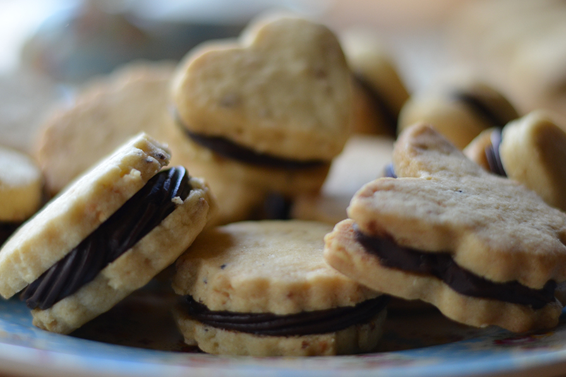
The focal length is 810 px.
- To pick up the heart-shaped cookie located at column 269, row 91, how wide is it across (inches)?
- About 2 inches.
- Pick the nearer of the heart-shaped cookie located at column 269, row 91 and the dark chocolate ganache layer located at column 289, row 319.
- The dark chocolate ganache layer.
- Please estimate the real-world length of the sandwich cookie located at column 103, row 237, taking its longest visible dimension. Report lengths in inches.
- About 2 inches.
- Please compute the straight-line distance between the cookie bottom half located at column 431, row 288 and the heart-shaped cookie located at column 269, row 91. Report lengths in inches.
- About 3 inches.
